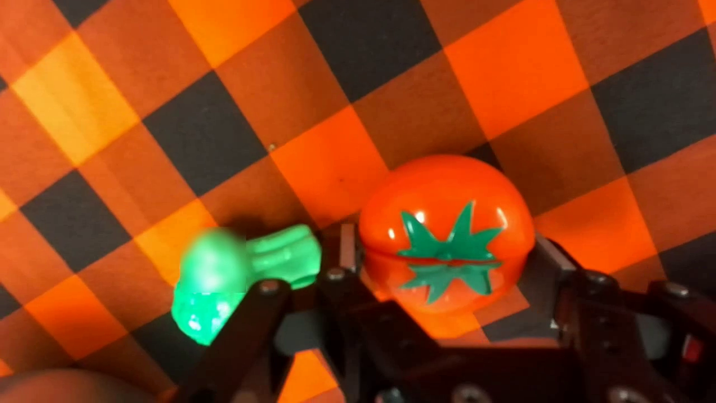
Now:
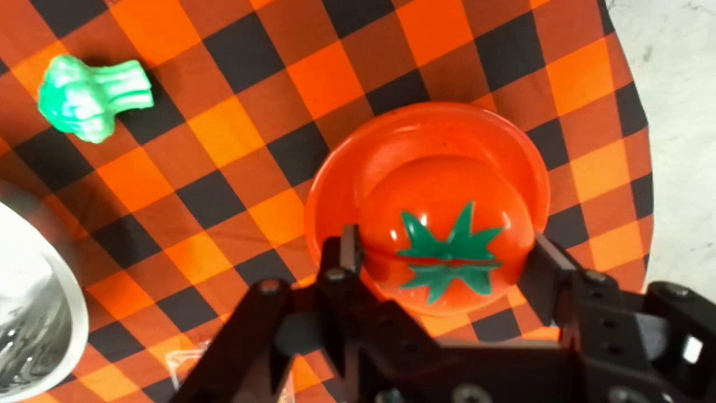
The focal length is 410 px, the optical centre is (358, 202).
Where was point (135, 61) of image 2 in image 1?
[306, 229]
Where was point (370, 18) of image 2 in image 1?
[682, 143]
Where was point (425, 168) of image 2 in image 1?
moved
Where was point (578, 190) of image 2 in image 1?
out of view
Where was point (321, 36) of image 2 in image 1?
[592, 174]
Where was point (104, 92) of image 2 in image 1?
hidden
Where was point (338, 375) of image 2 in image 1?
on the gripper
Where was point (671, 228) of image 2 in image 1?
out of view
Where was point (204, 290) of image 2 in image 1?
out of view
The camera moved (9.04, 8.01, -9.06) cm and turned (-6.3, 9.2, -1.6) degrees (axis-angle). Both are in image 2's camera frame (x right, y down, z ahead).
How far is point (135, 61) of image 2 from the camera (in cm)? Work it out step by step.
In image 1: (306, 229)
Lens distortion: small
Corrected for the turn = (306, 229) rotated by (6.3, -9.2, 1.6) degrees = (237, 181)
Disparity in y = 181 − 61 = 120 px
Pixels from centre = 181 − 202 = -21 px
Depth = (focal length × move down − pixels from centre × move ahead) / disparity = (410 × 8.01 − (-21) × (-9.06)) / 120 = (3284.1 − 190.26) / 120 = 3093.84 / 120 = 25.8 cm
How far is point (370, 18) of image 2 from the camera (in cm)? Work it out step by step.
In image 1: (682, 143)
Lens distortion: small
Corrected for the turn = (682, 143) rotated by (6.3, -9.2, 1.6) degrees = (593, 112)
Disparity in x = 593 − 370 = 223 px
Pixels from centre = 593 − 358 = 235 px
Depth = (focal length × move right − pixels from centre × move ahead) / disparity = (410 × 9.04 − 235 × (-9.06)) / 223 = (3706.4 − (-2129.1)) / 223 = 5835.5 / 223 = 26.2 cm
